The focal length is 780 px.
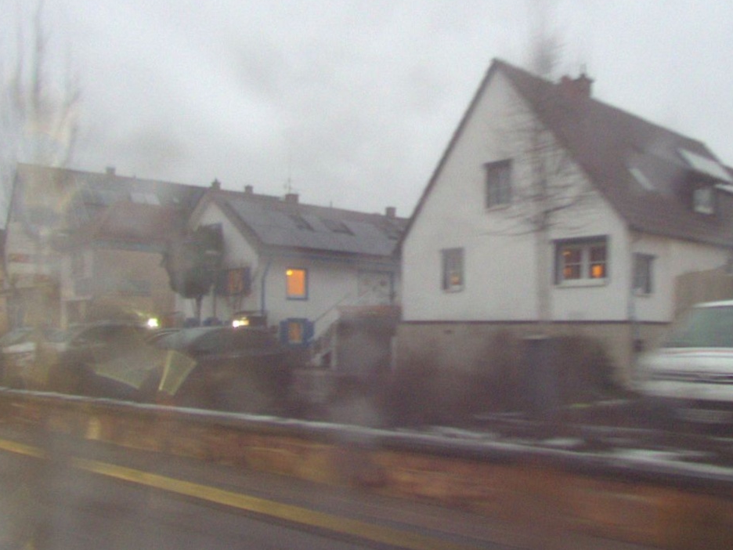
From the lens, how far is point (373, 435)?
6.55 meters

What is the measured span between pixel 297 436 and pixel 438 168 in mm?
19068

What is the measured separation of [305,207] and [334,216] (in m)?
1.63

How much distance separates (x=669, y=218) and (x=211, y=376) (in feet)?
55.3

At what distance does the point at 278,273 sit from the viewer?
1378 inches

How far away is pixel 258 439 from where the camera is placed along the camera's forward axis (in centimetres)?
737

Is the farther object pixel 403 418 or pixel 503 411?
pixel 403 418

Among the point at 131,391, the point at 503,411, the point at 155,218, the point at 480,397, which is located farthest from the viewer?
the point at 155,218

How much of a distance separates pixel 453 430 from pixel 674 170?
2039 centimetres

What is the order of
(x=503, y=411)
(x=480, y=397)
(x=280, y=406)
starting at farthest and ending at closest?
(x=280, y=406)
(x=480, y=397)
(x=503, y=411)

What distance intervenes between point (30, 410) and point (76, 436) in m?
1.50

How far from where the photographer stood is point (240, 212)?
1432 inches

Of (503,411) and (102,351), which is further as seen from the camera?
(102,351)

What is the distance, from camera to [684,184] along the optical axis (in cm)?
2446

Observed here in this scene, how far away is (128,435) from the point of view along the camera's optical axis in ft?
29.8

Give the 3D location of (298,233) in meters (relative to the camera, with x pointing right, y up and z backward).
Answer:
(-3.07, 1.87, -36.55)

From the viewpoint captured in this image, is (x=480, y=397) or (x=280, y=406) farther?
(x=280, y=406)

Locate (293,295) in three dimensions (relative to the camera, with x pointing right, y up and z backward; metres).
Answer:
(-3.26, -0.94, -35.61)

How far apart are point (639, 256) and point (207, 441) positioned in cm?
1561

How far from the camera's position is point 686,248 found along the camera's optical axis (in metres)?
22.2

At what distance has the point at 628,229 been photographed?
66.3ft

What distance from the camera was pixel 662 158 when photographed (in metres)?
24.9

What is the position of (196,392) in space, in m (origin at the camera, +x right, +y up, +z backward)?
(-1.98, -1.33, -9.14)
